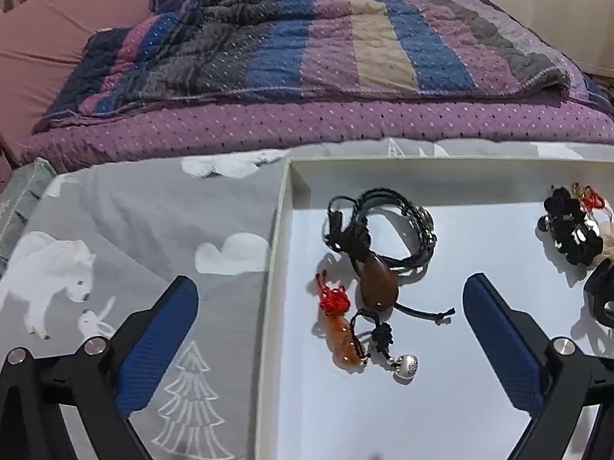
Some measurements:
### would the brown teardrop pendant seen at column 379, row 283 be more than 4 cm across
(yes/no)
no

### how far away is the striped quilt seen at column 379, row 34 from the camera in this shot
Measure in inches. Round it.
42 in from the camera.

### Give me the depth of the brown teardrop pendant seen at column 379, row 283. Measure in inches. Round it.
It's roughly 8 in from the lens.

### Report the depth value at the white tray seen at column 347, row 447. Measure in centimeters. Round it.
It's roughly 14 cm from the lens.

